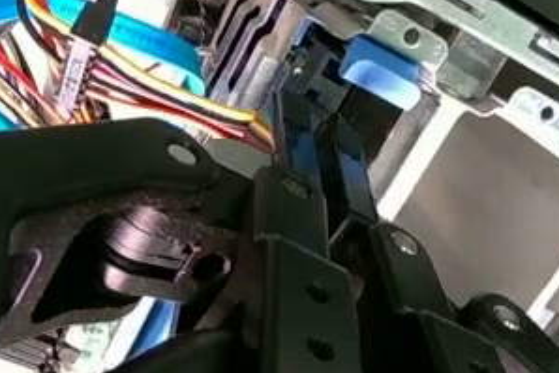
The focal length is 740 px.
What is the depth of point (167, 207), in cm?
10.9
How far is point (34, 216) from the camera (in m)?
0.088
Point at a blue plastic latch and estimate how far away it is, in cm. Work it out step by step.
Location: (379, 72)
Endpoints: (346, 54), (418, 90)
Size in the image = sqrt((418 - 346)^2 + (90 - 54)^2) = 80 px
Actual size ≈ 1.6 cm
Distance = focal length * actual size / size in the image = 740 * 1.6 / 80 = 14.8 cm
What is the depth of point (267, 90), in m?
0.165
